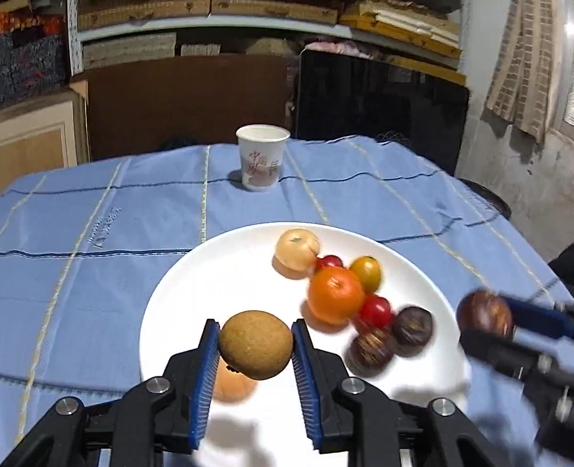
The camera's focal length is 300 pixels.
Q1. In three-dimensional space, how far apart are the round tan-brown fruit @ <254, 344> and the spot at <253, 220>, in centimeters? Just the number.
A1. 28.8

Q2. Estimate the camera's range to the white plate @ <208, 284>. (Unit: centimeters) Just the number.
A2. 25.3

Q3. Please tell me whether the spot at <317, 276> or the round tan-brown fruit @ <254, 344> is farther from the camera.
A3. spot at <317, 276>

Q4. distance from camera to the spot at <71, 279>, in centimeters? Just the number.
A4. 25.4

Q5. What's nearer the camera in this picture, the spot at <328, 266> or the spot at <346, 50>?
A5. spot at <328, 266>

